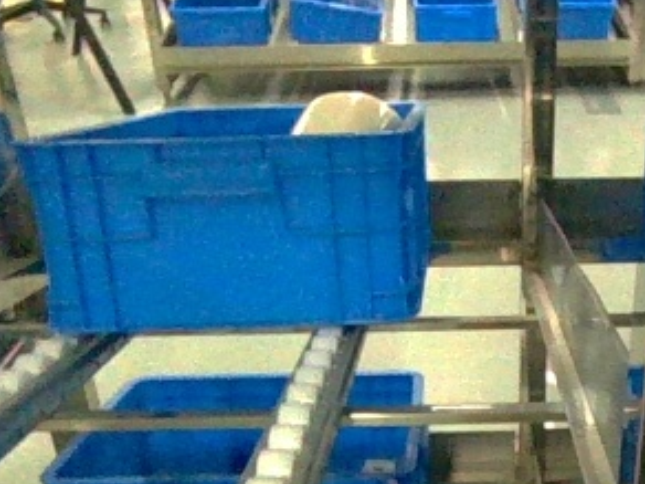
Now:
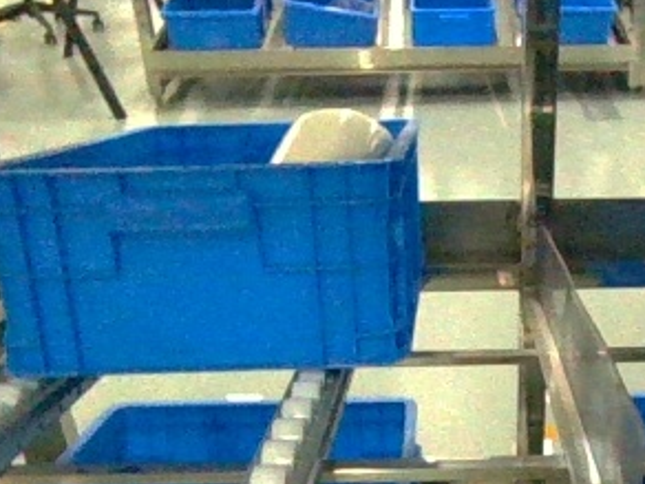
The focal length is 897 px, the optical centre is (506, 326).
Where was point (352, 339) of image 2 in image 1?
[367, 297]
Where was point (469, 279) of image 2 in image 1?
[473, 255]
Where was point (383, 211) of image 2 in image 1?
[395, 178]
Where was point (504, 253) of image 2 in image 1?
[506, 230]
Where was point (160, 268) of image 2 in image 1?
[190, 231]
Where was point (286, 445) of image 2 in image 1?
[308, 387]
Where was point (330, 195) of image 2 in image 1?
[347, 163]
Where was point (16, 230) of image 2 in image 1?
[60, 197]
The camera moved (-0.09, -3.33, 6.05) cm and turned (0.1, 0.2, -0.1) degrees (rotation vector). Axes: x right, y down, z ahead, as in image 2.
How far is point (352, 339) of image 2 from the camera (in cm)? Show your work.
Same point in image 1: (367, 297)
Lens distortion: small
With the camera's turn undone = (367, 297) rotated by (-0.1, -0.2, 0.1) degrees = (364, 298)
Shift in y = 298 − 339 = -41 px
Pixels from centre = 298 − 326 = -28 px
Depth = (focal length × move down − pixels from centre × move ahead) ÷ shift = (897 × (-3.33) − (-28) × 6.05) ÷ (-41) = (-2987.01 − (-169.4)) ÷ (-41) = -2817.61 ÷ (-41) = 68.7 cm
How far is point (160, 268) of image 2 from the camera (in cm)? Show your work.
Same point in image 1: (190, 231)
Lens distortion: small
With the camera's turn undone = (190, 231) rotated by (-0.1, -0.2, 0.1) degrees = (187, 232)
Shift in y = 232 − 268 = -36 px
Pixels from centre = 232 − 326 = -94 px
Depth = (focal length × move down − pixels from centre × move ahead) ÷ shift = (897 × (-3.33) − (-94) × 6.05) ÷ (-36) = (-2987.01 − (-568.7)) ÷ (-36) = -2418.31 ÷ (-36) = 67.2 cm
